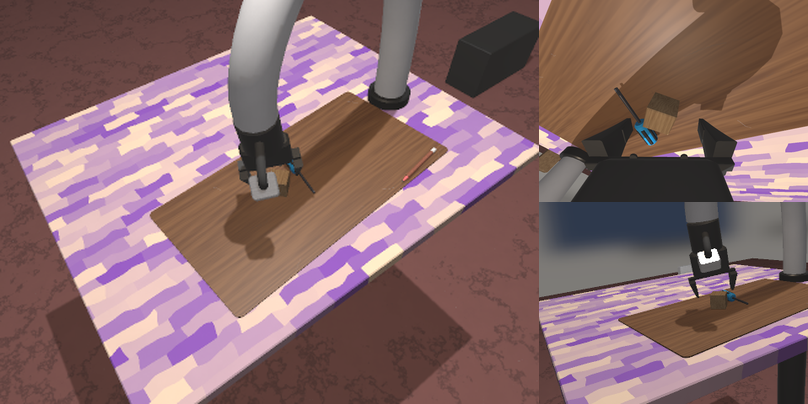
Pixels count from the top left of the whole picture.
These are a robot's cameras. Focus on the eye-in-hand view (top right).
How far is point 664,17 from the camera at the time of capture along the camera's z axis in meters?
0.090

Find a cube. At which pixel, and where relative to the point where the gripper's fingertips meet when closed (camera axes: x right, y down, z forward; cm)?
[661, 113], offset (-0.3, -1.3, -0.6)

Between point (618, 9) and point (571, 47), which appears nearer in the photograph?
point (618, 9)

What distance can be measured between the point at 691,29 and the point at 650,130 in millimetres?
145

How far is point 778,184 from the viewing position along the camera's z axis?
0.806 feet

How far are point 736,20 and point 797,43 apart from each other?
0.057 meters

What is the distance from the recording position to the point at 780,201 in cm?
30.3

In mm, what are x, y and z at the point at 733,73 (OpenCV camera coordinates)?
(64, -29, 109)

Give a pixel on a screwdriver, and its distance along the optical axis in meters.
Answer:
[642, 131], 0.157 meters

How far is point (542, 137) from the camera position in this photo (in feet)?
0.938

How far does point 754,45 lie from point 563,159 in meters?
0.463

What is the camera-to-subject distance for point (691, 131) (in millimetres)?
174

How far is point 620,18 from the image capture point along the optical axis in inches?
3.74

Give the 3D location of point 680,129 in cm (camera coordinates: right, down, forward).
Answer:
(1.1, 4.9, 17.5)

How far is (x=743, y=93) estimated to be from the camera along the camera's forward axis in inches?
4.74

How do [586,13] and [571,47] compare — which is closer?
[586,13]

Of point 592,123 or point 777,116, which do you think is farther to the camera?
point 592,123

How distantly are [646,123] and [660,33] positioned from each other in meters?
0.097

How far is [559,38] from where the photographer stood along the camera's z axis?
0.374ft
